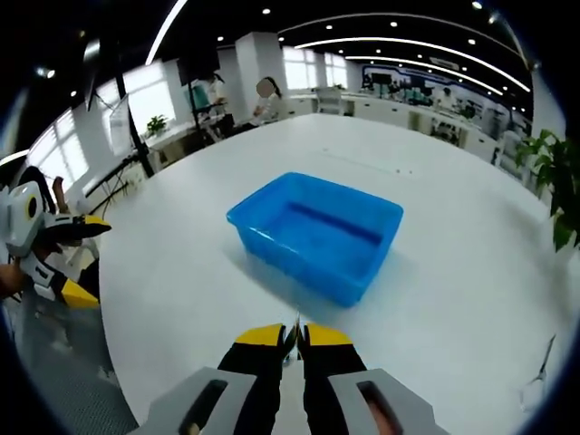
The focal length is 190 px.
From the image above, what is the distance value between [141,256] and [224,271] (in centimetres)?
17.3

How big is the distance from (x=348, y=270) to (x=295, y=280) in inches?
2.26

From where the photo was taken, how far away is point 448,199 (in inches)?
10.82

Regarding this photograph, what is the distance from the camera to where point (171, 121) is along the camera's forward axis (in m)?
2.951

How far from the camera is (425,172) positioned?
354mm

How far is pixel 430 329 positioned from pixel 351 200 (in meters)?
0.174

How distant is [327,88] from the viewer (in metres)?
2.186

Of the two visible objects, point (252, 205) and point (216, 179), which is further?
point (216, 179)

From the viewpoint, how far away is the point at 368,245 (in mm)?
220

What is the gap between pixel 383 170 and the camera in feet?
1.191

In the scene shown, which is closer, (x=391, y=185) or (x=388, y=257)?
(x=388, y=257)

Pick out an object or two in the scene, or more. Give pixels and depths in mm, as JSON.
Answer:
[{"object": "blue container", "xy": [295, 261], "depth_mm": 170}]

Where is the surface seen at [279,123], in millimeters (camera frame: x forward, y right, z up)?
(803, -59, 518)

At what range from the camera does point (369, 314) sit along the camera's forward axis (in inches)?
6.27

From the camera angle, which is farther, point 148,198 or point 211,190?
point 148,198

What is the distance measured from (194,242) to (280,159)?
295mm

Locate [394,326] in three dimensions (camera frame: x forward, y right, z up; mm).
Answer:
(146, 96, -88)

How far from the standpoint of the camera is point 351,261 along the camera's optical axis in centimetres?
20.6
